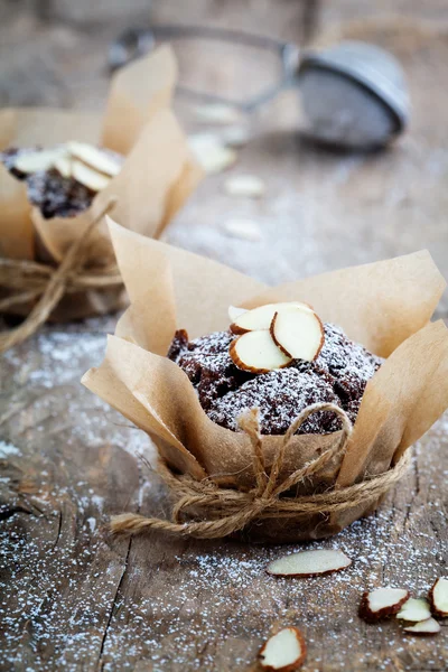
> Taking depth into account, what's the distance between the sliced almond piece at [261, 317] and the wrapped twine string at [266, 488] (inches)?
distance from the sliced almond piece at [261, 317] to the wrapped twine string at [266, 488] is roughly 1.9 inches
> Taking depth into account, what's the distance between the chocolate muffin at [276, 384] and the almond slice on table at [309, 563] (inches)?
distance from the chocolate muffin at [276, 384] to the almond slice on table at [309, 563] is roughly 1.8 inches
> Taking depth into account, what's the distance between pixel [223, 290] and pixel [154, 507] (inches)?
distance from pixel [223, 290] to pixel [154, 507] is roughly 2.7 inches
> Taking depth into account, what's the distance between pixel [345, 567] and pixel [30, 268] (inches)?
distance from pixel [345, 567] to pixel [30, 268] is roughly 6.7 inches
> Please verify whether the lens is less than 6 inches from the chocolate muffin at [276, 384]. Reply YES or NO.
NO.
